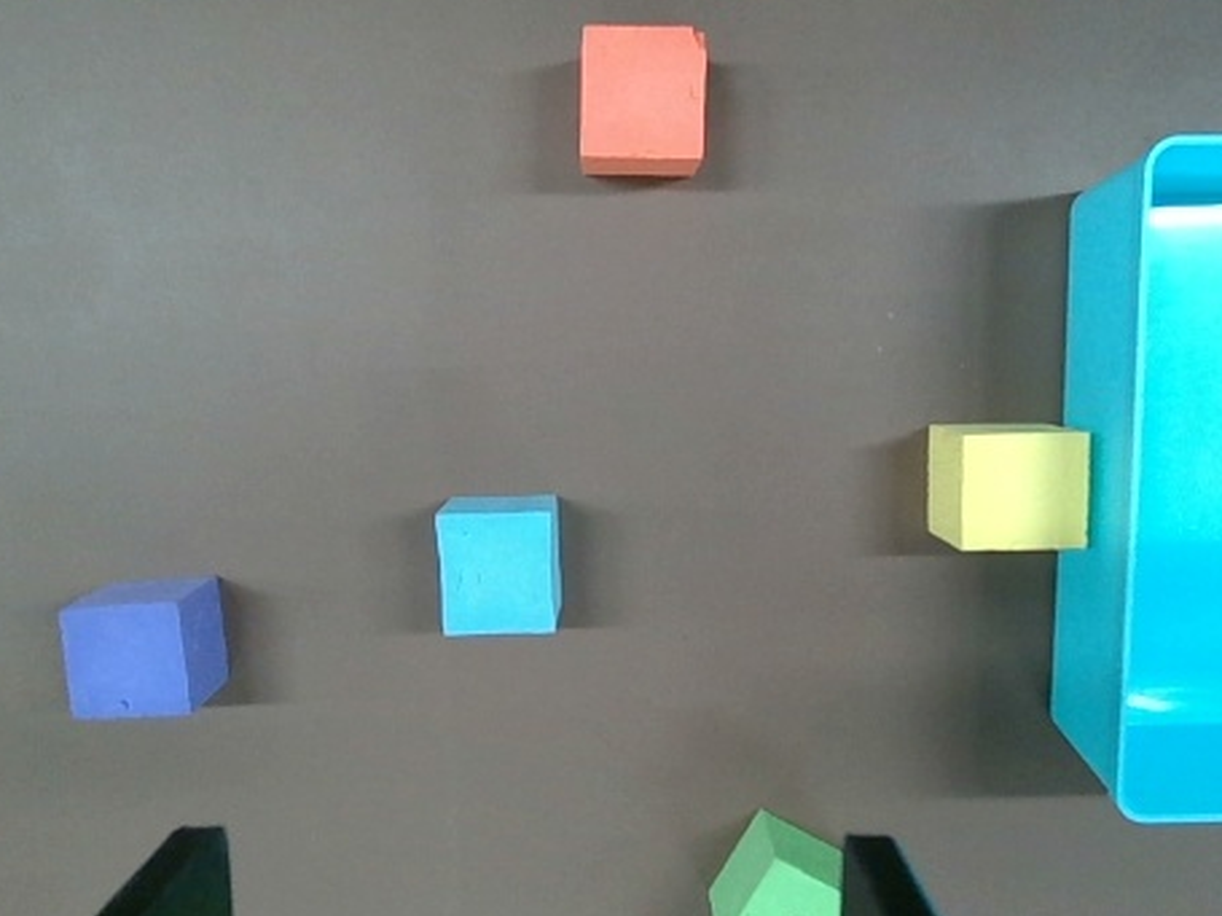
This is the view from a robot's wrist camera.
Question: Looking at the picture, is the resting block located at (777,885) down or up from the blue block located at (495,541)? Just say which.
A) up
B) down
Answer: B)

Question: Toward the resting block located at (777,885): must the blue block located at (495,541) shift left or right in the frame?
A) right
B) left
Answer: A)

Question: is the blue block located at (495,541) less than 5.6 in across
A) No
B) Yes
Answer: B)

